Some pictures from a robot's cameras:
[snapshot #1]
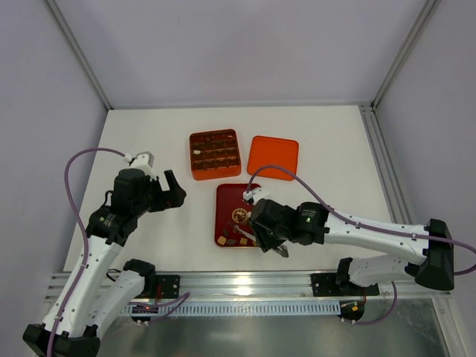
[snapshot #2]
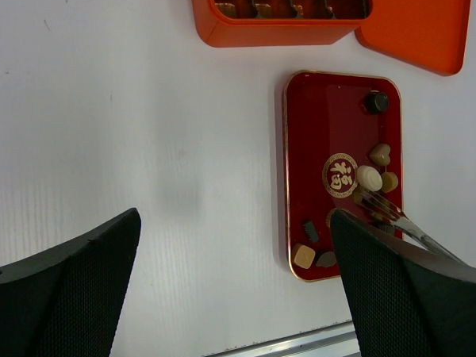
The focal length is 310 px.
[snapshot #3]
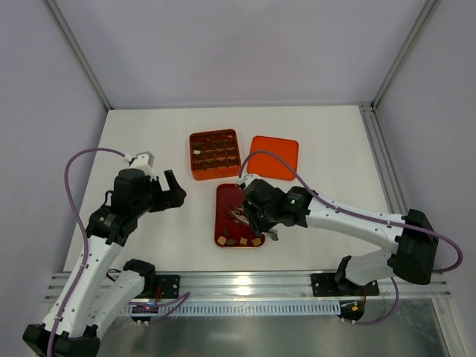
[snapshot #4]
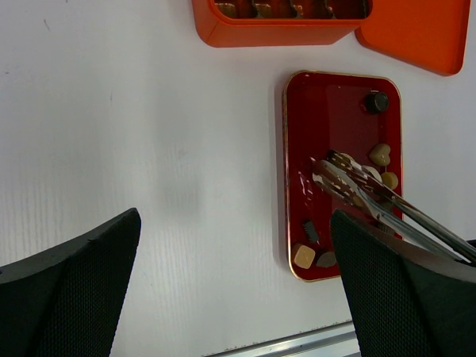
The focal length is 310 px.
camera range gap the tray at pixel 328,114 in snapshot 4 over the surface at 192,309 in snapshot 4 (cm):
5.0
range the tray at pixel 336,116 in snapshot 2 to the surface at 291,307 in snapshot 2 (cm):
23.7
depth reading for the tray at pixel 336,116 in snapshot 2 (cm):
38.1
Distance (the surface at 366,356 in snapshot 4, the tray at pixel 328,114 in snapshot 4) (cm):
30.9
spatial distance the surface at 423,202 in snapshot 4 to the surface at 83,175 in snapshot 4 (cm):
43.0
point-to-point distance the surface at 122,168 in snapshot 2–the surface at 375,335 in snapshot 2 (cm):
26.2
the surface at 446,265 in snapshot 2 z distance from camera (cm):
8.2
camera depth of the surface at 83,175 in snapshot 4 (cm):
29.1
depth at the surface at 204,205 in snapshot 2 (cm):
32.9
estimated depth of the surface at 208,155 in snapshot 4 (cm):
33.0
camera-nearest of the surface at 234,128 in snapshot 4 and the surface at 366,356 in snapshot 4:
surface at 366,356 in snapshot 4
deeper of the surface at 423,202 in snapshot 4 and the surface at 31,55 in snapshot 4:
surface at 423,202 in snapshot 4
